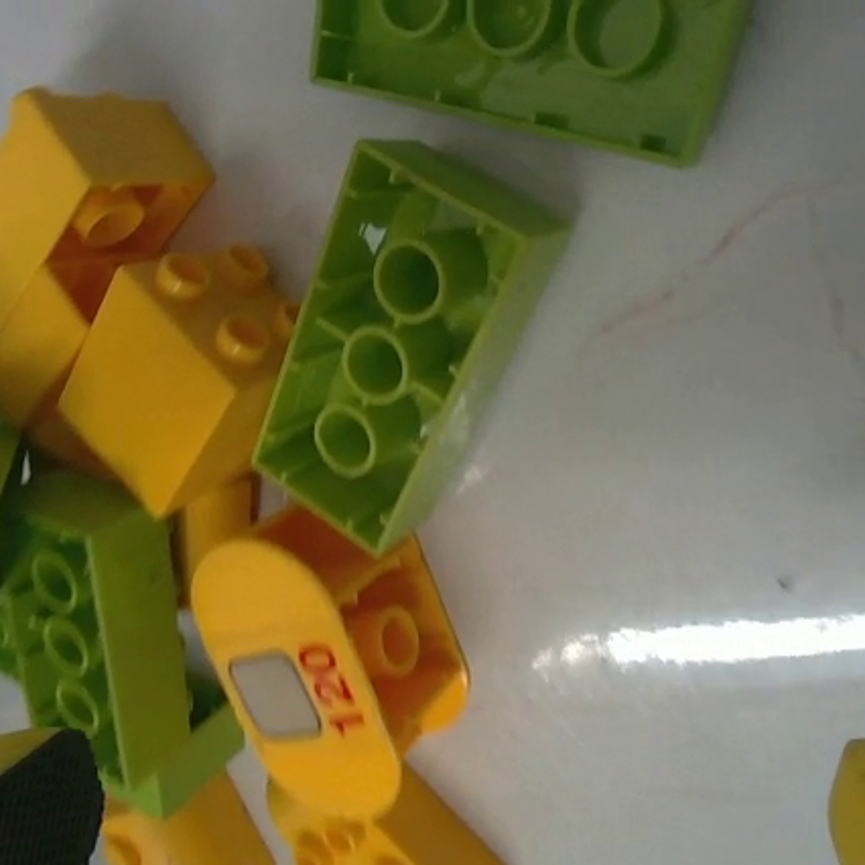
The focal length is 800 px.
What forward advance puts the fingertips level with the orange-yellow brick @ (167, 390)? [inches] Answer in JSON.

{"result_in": 2.6}

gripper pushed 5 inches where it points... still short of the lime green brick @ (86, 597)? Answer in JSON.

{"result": false}

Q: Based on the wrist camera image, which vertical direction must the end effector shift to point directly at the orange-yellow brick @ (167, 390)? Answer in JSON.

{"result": "up"}

